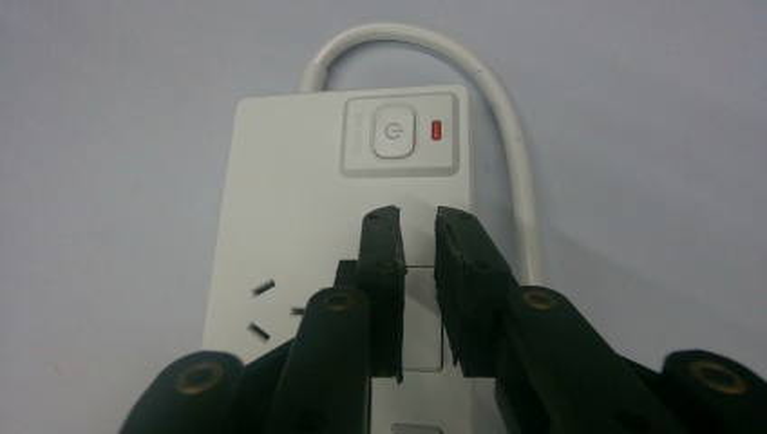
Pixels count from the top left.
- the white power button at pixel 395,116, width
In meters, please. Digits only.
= 0.013
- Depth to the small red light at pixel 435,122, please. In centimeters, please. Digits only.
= 12.8
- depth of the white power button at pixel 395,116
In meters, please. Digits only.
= 0.131
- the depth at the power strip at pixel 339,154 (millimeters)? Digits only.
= 131
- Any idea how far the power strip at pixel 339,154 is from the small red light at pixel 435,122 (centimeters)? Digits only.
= 3.3
